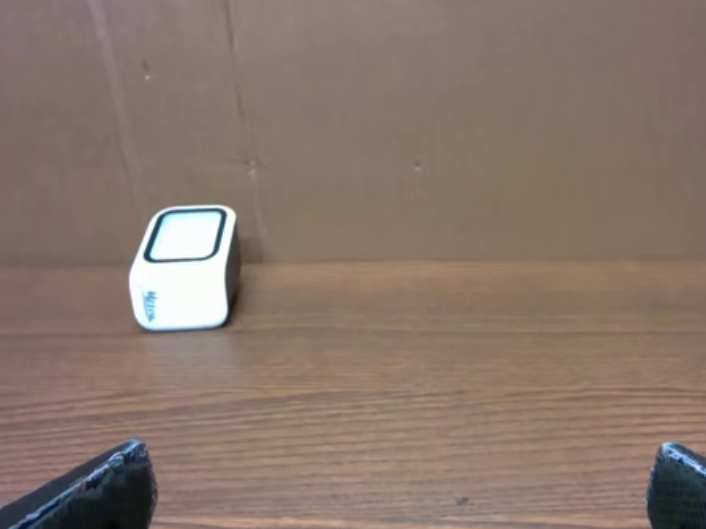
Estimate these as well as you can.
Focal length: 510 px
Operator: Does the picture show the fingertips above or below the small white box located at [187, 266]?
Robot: The fingertips appear below the small white box located at [187, 266] in the picture.
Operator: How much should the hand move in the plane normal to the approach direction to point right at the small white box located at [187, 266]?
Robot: Move 8.0 inches to the left and 4.6 inches down.
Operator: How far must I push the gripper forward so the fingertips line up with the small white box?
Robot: The small white box: 14.8 inches.
